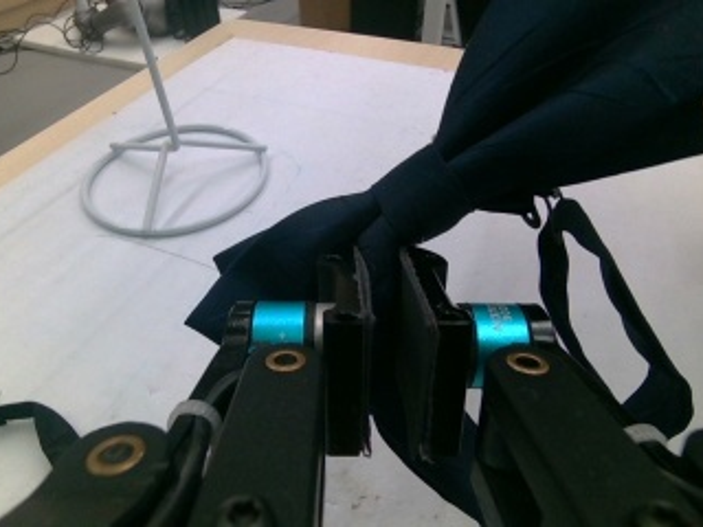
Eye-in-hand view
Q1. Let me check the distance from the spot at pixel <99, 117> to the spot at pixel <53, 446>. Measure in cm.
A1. 34.6 cm.

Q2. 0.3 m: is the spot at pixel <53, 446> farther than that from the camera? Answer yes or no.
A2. No.

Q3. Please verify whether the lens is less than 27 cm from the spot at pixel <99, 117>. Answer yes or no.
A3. No.

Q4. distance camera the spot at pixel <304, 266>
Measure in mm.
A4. 94 mm.

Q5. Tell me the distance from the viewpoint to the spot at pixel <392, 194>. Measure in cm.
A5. 9.1 cm.

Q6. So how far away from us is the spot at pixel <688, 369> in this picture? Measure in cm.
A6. 24.3 cm.

